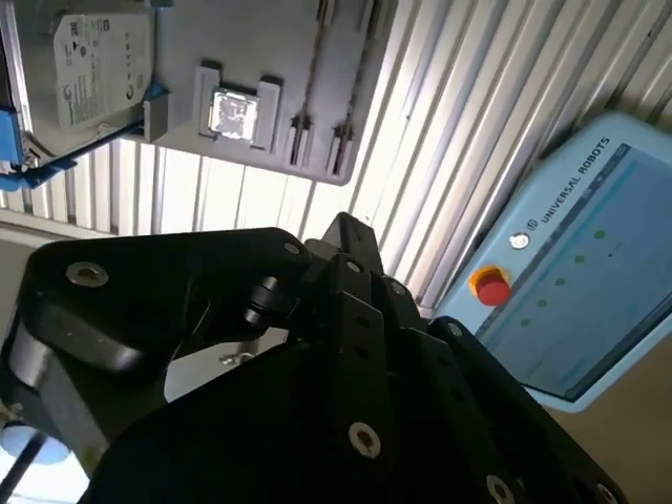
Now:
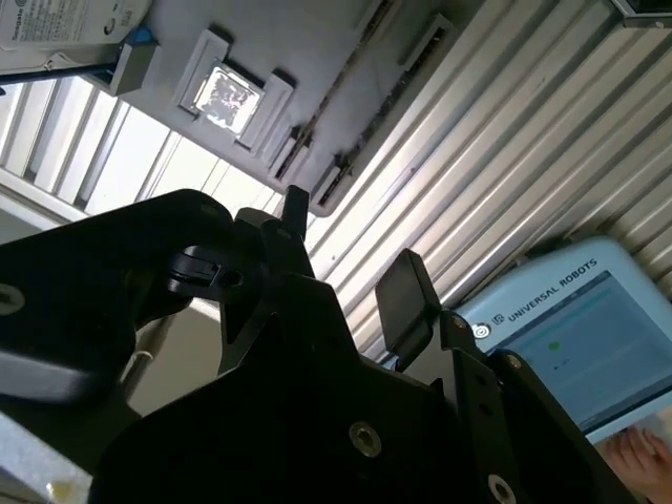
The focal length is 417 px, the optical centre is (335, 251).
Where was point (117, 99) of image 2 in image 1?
[154, 146]
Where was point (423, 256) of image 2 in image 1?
[445, 190]
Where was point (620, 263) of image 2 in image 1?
[636, 133]
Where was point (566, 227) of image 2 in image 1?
[574, 115]
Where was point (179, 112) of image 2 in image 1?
[201, 139]
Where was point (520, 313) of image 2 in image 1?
[551, 212]
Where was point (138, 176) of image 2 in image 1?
[190, 202]
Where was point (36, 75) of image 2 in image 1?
[93, 145]
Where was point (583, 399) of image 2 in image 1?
[653, 278]
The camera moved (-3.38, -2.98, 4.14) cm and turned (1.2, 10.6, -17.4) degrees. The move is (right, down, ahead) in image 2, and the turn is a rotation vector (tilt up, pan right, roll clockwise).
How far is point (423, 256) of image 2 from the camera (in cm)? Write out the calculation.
Same point in image 1: (445, 190)
Lens distortion: small
Corrected for the turn = (445, 190) rotated by (-1.2, -10.6, 17.4) degrees = (378, 224)
Shift in x = 378 - 423 = -45 px
Pixels from centre = 378 - 335 = 43 px
Depth = (focal length × move right - pixels from centre × move ahead) / shift = (417 × (-3.38) - 43 × 4.14) / (-45) = (-1409.46 - 178.02) / (-45) = -1587.48 / (-45) = 35.3 cm
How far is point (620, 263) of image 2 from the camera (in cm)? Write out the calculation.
Same point in image 1: (636, 133)
Lens distortion: small
Corrected for the turn = (636, 133) rotated by (-1.2, -10.6, 17.4) degrees = (549, 228)
Shift in x = 549 - 620 = -71 px
Pixels from centre = 549 - 335 = 214 px
Depth = (focal length × move right - pixels from centre × move ahead) / shift = (417 × (-3.38) - 214 × 4.14) / (-71) = (-1409.46 - 885.96) / (-71) = -2295.42 / (-71) = 32.3 cm
